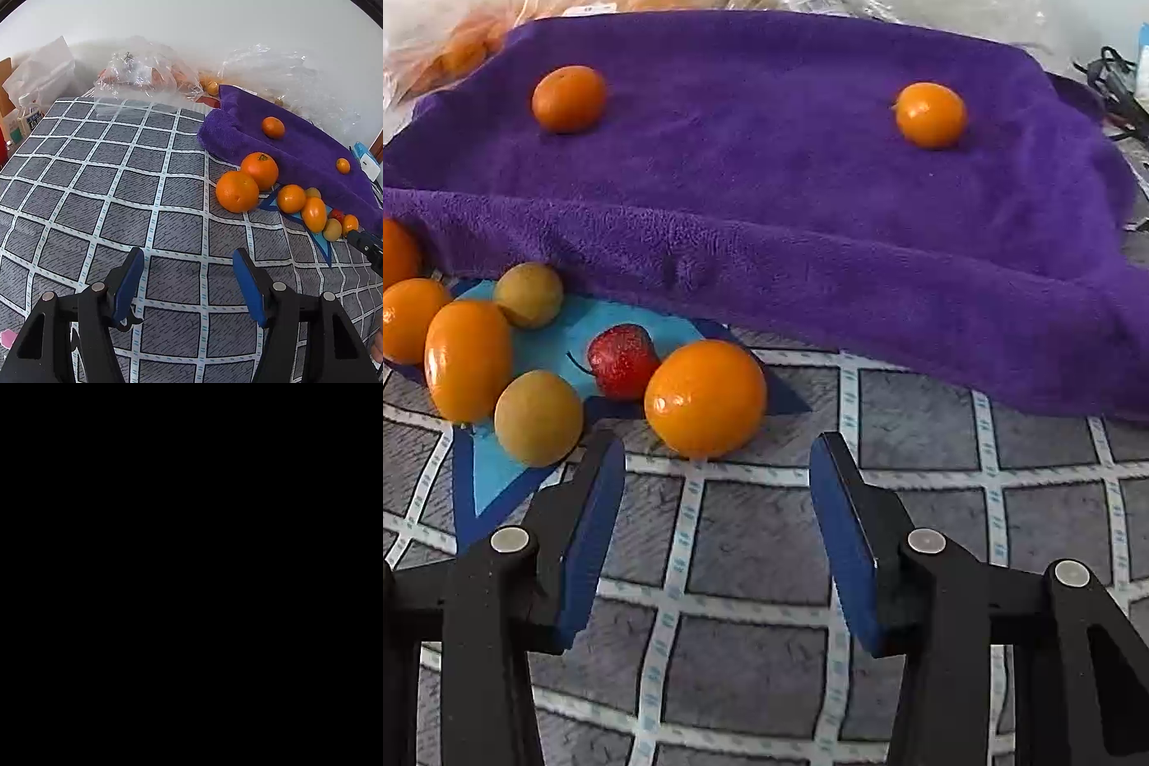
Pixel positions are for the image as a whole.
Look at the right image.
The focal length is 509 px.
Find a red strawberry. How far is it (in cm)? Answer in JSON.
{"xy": [622, 362], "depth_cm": 14.2}
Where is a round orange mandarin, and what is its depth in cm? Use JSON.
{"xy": [705, 386], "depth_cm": 12.8}
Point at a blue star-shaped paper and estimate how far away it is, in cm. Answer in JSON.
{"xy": [490, 479], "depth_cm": 13.8}
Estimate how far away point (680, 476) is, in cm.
13.7
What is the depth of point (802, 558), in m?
0.118
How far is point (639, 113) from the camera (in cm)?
25.9
